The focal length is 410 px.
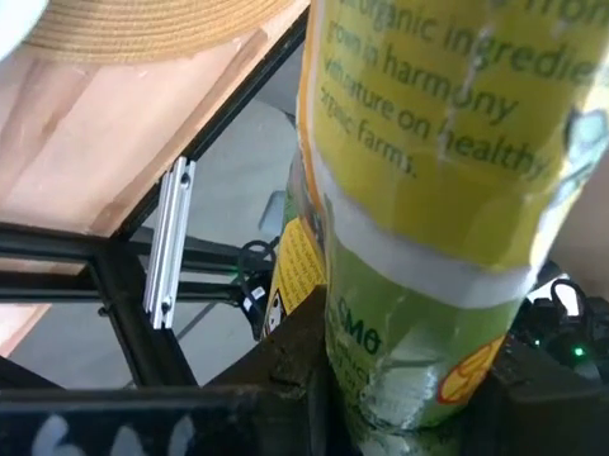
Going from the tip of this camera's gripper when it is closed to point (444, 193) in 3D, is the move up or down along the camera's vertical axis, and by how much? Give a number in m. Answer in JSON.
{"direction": "up", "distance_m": 0.024}

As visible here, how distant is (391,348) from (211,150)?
1.181 feet

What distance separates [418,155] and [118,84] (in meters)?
0.30

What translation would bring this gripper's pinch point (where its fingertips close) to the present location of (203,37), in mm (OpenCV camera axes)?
(-92, -158, 195)

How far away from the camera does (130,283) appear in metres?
0.38

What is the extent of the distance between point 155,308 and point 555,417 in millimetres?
366

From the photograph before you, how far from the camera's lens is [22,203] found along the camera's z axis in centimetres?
33.0

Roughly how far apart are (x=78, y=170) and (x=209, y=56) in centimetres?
13.6

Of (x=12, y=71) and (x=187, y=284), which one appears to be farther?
(x=187, y=284)

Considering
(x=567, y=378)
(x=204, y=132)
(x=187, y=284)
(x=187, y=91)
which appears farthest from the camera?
(x=187, y=284)

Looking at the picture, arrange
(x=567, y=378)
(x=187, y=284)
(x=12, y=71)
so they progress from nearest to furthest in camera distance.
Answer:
(x=567, y=378), (x=12, y=71), (x=187, y=284)

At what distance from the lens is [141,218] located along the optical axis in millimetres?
402

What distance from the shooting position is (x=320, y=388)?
2.73 inches

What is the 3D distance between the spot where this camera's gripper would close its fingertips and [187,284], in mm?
451

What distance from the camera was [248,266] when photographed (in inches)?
22.67

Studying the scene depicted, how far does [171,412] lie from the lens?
0.119ft

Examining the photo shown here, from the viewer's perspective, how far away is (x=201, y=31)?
0.981 feet

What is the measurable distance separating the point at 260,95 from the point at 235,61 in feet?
0.16

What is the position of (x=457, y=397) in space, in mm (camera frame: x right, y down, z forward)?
(26, 29, 67)

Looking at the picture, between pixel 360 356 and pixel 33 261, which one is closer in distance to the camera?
pixel 360 356

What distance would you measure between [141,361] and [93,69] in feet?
0.73

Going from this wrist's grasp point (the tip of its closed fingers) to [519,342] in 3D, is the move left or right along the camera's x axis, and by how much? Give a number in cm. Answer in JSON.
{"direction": "right", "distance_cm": 1.9}

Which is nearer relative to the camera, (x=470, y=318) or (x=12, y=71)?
(x=470, y=318)

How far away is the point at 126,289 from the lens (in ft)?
1.24

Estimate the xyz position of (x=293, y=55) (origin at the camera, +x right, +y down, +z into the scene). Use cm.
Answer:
(-0.9, -15.2, 36.4)

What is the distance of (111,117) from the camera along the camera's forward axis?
0.32 m

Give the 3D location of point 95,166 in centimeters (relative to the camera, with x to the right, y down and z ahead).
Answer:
(-16.5, -4.9, 34.1)
